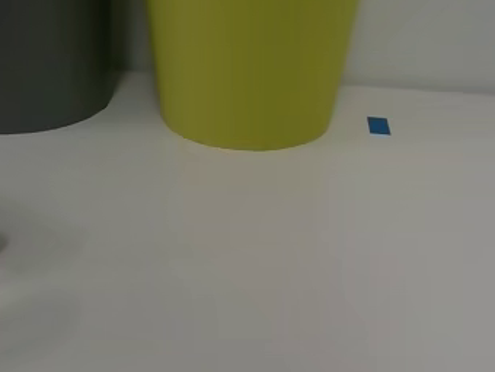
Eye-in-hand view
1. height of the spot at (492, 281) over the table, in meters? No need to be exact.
0.00 metres
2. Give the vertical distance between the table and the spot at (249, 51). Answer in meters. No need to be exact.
0.08 metres
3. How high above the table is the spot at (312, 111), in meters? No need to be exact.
0.03 metres
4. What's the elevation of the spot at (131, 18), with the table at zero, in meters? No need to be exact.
0.06 metres
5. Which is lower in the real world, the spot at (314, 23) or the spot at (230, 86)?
the spot at (230, 86)
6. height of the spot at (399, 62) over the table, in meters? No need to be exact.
0.03 metres
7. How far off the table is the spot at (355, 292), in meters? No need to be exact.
0.00 metres
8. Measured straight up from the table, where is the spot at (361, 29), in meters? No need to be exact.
0.06 metres
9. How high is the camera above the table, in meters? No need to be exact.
0.21 metres
